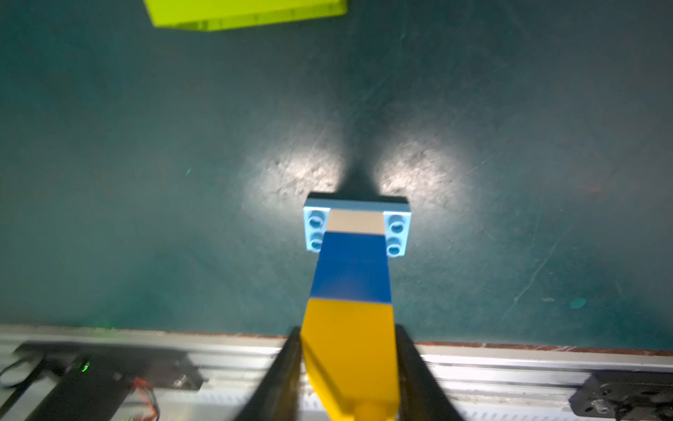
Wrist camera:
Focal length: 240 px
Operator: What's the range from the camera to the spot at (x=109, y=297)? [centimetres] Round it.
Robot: 22cm, roughly.
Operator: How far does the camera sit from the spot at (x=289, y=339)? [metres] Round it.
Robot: Depth: 0.09m.
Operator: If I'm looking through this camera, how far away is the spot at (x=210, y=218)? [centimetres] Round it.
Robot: Close to 16cm.
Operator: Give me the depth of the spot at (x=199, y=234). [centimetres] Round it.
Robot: Looks like 17cm.
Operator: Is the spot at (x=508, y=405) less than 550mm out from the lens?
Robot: yes
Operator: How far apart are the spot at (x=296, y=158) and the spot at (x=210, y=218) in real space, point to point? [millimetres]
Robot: approx 77mm
